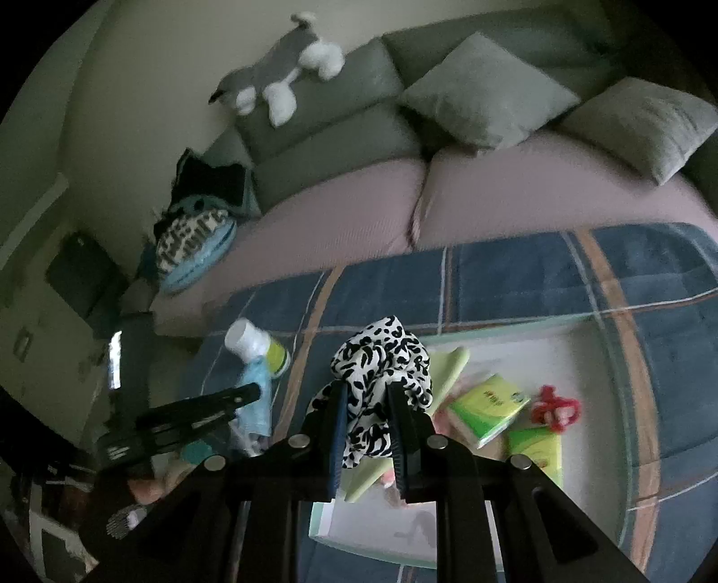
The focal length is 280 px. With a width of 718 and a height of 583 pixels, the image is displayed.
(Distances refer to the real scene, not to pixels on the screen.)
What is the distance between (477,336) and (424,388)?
0.171 m

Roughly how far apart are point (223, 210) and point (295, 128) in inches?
18.30

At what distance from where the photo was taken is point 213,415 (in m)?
0.169

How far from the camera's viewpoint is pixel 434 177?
63.4cm

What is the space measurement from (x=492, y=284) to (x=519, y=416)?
0.185 m

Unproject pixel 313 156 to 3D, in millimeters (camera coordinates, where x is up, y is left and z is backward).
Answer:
(624, 197, -939)

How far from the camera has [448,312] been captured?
1.128ft

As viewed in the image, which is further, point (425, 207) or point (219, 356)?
point (425, 207)

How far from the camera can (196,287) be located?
0.962 metres

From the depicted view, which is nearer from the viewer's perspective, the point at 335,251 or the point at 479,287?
the point at 479,287

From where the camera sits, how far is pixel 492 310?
31.3 centimetres

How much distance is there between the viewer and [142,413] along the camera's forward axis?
5.17 inches

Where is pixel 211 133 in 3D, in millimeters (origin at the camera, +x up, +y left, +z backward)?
(1040, 872, -1136)

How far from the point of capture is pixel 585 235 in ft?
0.998

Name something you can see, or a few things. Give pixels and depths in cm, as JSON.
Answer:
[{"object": "leopard-print cloth", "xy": [382, 354], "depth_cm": 13.3}]

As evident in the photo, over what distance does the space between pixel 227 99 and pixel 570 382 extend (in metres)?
1.438

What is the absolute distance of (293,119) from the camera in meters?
0.888

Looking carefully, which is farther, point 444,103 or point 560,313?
point 444,103
